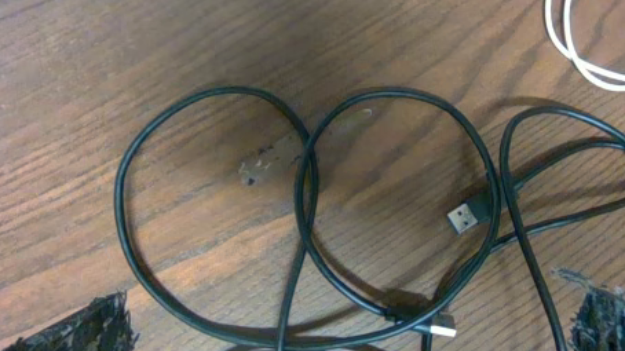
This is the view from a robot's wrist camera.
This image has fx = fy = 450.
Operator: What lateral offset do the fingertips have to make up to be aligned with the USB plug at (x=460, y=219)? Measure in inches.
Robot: 2.5 in right.
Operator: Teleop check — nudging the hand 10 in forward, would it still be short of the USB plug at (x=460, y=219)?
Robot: No.
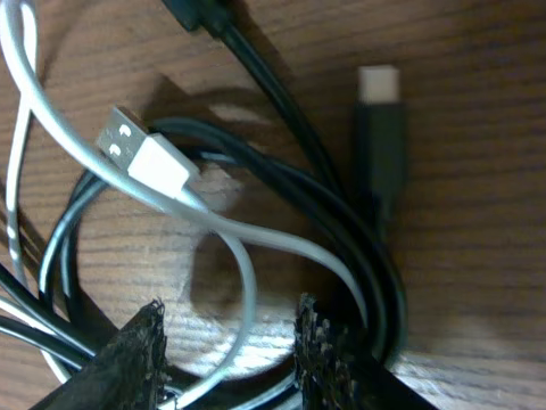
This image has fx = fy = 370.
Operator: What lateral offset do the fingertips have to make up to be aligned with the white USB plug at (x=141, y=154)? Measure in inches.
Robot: 0.8 in left.
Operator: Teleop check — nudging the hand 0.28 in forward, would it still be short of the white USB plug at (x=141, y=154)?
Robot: Yes.
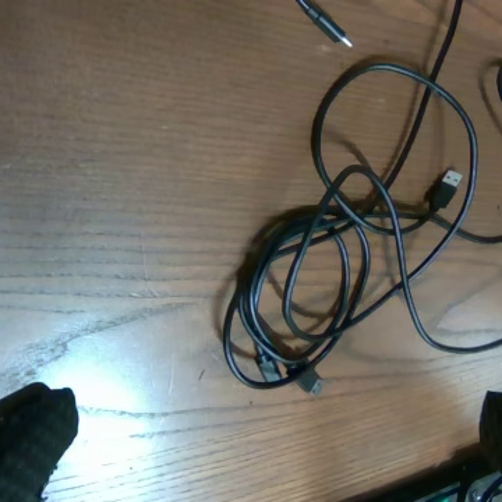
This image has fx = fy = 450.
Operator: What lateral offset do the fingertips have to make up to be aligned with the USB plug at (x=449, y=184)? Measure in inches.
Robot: 5.0 in right.
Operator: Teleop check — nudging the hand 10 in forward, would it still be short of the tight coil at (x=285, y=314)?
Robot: No.
